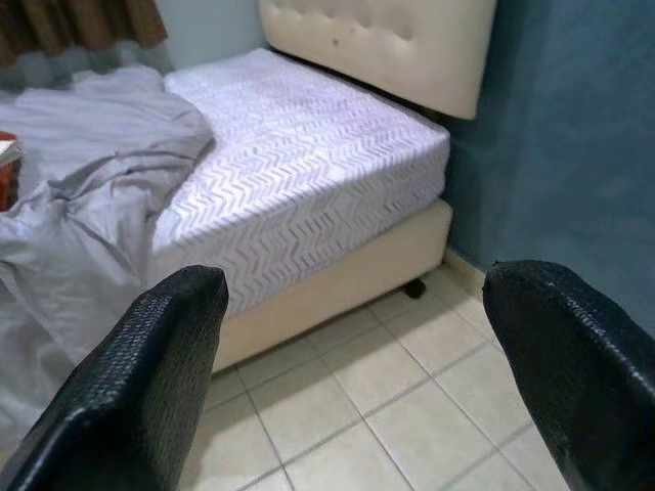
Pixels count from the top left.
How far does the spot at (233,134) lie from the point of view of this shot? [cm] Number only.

93.5

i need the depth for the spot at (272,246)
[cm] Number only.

76.8

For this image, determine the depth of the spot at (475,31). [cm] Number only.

75.9

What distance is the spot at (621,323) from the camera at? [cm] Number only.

6.5

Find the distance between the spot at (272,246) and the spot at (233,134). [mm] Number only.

320

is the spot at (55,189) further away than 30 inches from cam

No.

